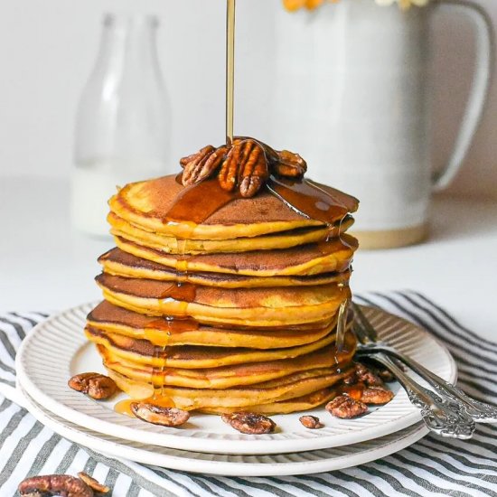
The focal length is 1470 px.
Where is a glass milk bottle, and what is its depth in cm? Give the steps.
Location: (118, 119)
Opposite edges: (95, 233), (142, 16)
Size in the image = √((142 − 95)² + (233 − 16)²) = 222 px
True size ≈ 16.4 cm
Depth = focal length × true size ÷ size in the image = 1470 × 16.4 ÷ 222 = 108.6 cm
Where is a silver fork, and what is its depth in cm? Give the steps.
Location: (418, 395)
Opposite edges: (351, 303), (467, 436)
Size in the image = √((467 − 351)² + (436 − 303)²) = 176 px
True size ≈ 8.1 cm
Depth = focal length × true size ÷ size in the image = 1470 × 8.1 ÷ 176 = 67.7 cm
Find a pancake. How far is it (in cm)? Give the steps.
Location: (193, 351)
Opposite edges: (87, 337), (332, 342)
Size in the image = √((332 − 87)² + (342 − 337)²) = 245 px
True size ≈ 11.4 cm
Depth = focal length × true size ÷ size in the image = 1470 × 11.4 ÷ 245 = 68.4 cm
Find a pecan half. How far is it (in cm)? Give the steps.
Location: (159, 414)
Opposite edges: (131, 408), (189, 418)
Size in the image = √((189 − 131)² + (418 − 408)²) = 59 px
True size ≈ 2.6 cm
Depth = focal length × true size ÷ size in the image = 1470 × 2.6 ÷ 59 = 64.8 cm
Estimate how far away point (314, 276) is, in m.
0.696
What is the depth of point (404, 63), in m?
1.027
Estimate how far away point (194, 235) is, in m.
0.675
